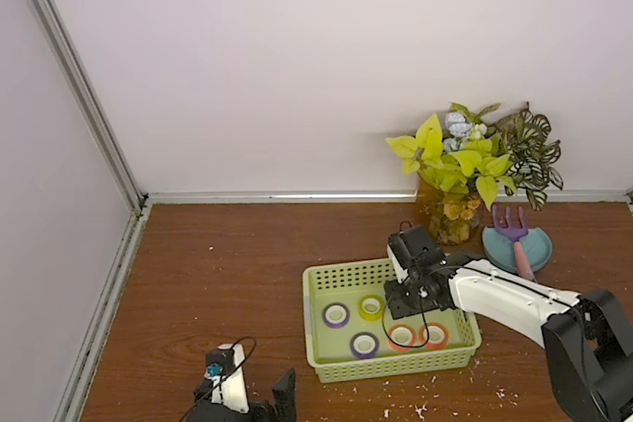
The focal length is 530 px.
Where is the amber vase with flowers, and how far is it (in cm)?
(459, 160), 93.1 cm
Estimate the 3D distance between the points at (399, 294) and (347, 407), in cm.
21.5
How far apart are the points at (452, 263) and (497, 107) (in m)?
0.43
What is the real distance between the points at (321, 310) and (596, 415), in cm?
58.4
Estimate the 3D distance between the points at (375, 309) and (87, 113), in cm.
68.7
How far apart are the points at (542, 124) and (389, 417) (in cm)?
59.1
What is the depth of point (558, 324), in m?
0.56
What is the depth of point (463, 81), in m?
1.00
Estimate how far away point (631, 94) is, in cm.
106.1
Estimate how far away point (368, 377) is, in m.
0.94
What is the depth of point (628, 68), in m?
1.01
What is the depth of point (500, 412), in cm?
90.7
